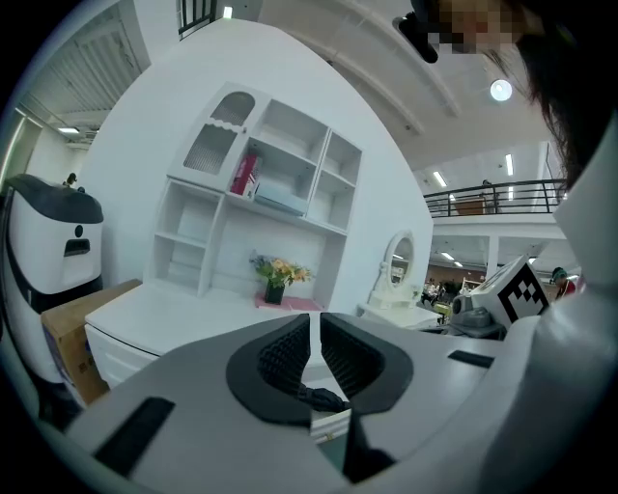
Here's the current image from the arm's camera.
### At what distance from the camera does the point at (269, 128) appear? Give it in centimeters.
82.5

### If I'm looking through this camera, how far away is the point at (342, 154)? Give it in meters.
0.967

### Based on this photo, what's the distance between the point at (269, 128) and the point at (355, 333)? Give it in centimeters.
117.7

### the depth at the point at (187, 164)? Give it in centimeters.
47.8

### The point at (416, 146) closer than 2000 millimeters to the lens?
No

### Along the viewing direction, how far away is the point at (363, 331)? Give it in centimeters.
7.5

